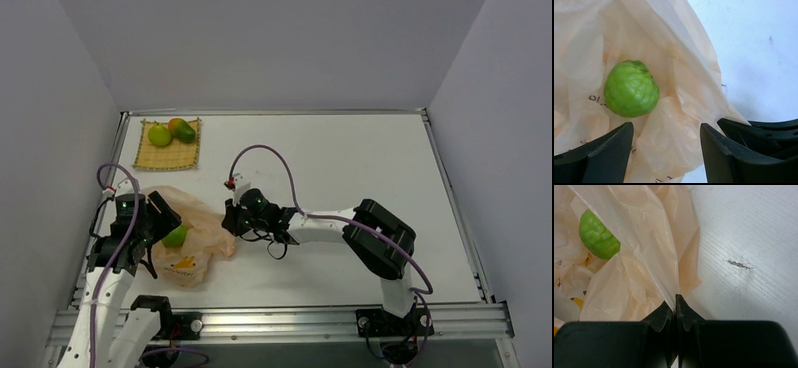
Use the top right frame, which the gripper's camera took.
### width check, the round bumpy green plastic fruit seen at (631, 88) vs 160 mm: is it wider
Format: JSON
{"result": false}

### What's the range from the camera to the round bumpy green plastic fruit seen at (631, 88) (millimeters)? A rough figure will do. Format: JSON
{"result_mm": 199}

